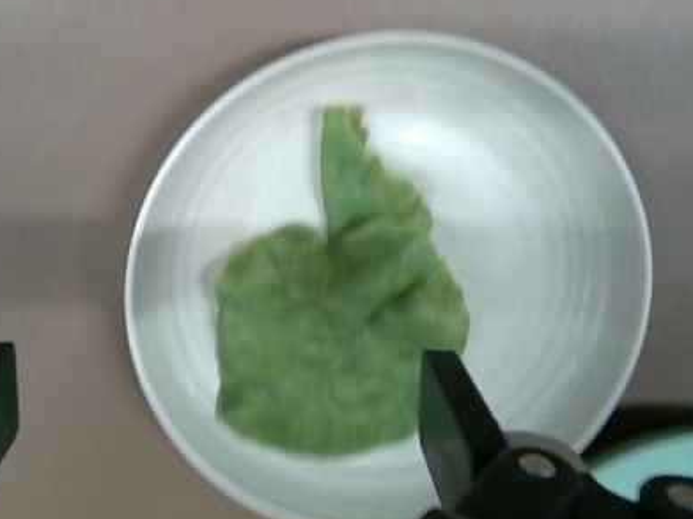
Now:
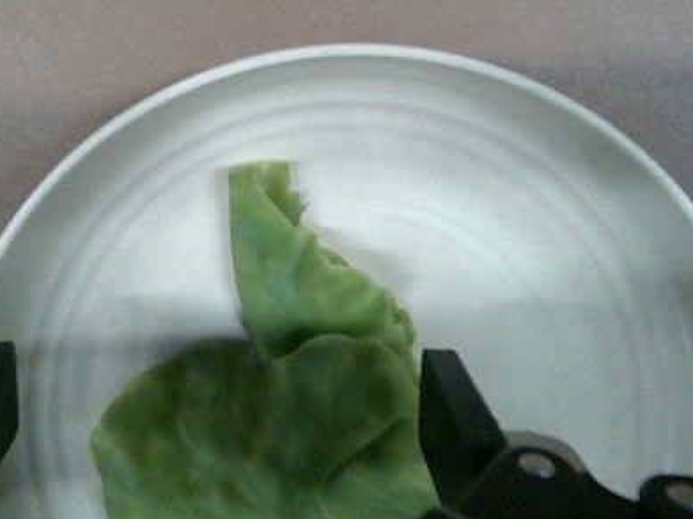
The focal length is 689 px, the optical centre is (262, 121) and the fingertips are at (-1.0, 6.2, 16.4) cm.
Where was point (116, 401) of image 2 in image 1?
[233, 258]
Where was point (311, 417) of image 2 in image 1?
[365, 273]
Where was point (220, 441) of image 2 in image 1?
[303, 285]
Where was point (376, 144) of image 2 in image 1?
[419, 98]
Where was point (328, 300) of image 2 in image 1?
[383, 199]
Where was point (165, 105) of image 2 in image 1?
[289, 68]
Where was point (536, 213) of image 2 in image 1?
[518, 152]
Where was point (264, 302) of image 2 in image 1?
[340, 196]
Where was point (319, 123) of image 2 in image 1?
[384, 82]
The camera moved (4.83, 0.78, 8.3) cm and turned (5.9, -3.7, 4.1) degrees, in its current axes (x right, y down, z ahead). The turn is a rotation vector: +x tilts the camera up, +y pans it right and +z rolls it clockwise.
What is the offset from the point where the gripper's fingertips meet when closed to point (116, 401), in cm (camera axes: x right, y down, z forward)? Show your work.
Match in image 1: (233, 258)
Lens distortion: small
With the camera's turn undone = (233, 258) rotated by (-5.9, 3.7, -4.1) degrees = (290, 334)
Parallax in x = 290 - 116 = 174 px
Pixels from centre = 290 - 262 = 28 px
Depth = (focal length * move right - pixels from centre * move ahead) / parallax = (689 * 4.83 - 28 * 8.3) / 174 = (3327.87 - 232.4) / 174 = 3095.47 / 174 = 17.8 cm
Right of the camera = (x - centre x) * depth / focal length = (116 - 262) * 17.8 / 689 = -3.8 cm
Down from the camera = (y - centre y) * depth / focal length = (401 - 121) * 17.8 / 689 = 7.2 cm
Offset = (right, down, depth) - fingertips = (-3.8, 7.2, 17.8) - (-1.0, 6.2, 16.4) = (-2.8, 1.0, 1.4) cm
Between the fingers? maybe
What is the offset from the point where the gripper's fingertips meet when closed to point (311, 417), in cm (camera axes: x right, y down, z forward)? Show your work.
Match in image 1: (365, 273)
Lens distortion: small
With the camera's turn undone = (365, 273) rotated by (-5.9, 3.7, -4.1) degrees = (428, 342)
Parallax in x = 428 - 311 = 117 px
Pixels from centre = 428 - 262 = 166 px
Depth = (focal length * move right - pixels from centre * move ahead) / parallax = (689 * 4.83 - 166 * 8.3) / 117 = (3327.87 - 1377.8) / 117 = 1950.07 / 117 = 16.7 cm
Right of the camera = (x - centre x) * depth / focal length = (311 - 262) * 16.7 / 689 = 1.2 cm
Down from the camera = (y - centre y) * depth / focal length = (417 - 121) * 16.7 / 689 = 7.2 cm
Offset = (right, down, depth) - fingertips = (1.2, 7.2, 16.7) - (-1.0, 6.2, 16.4) = (2.2, 1.0, 0.3) cm
Between the fingers? maybe
